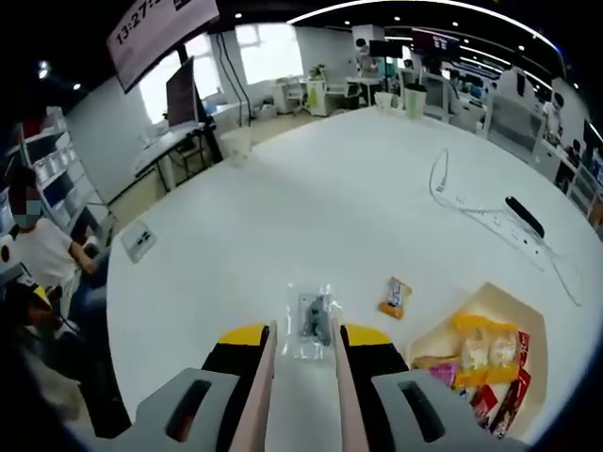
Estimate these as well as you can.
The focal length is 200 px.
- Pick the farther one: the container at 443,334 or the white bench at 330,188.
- The white bench.
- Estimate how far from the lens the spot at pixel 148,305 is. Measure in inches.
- 8.2 inches.
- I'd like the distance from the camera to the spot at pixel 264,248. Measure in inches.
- 10.1 inches.
